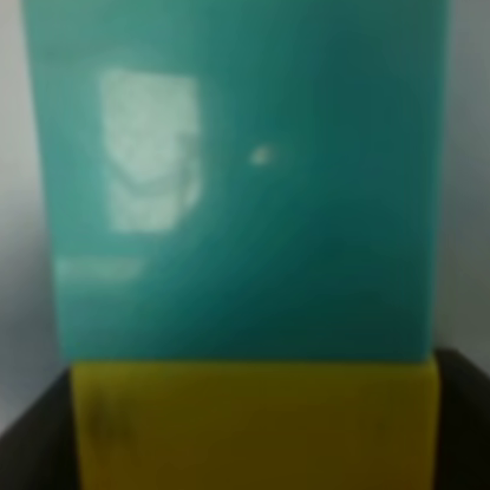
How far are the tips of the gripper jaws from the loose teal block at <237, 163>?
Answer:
Approx. 5.3 cm.
